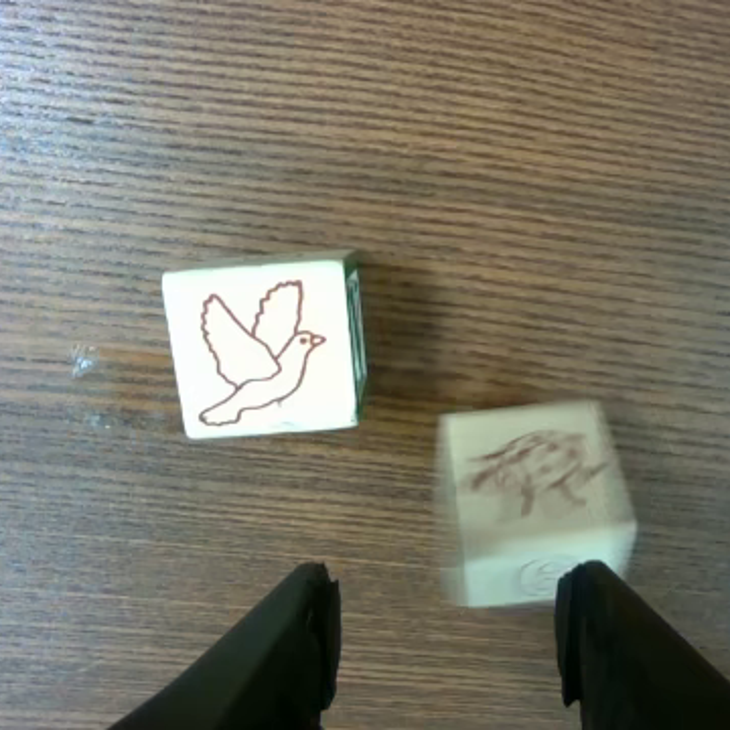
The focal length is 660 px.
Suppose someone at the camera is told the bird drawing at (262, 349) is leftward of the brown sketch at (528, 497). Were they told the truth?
Yes.

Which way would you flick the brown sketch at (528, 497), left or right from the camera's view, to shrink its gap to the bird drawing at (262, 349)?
Left.

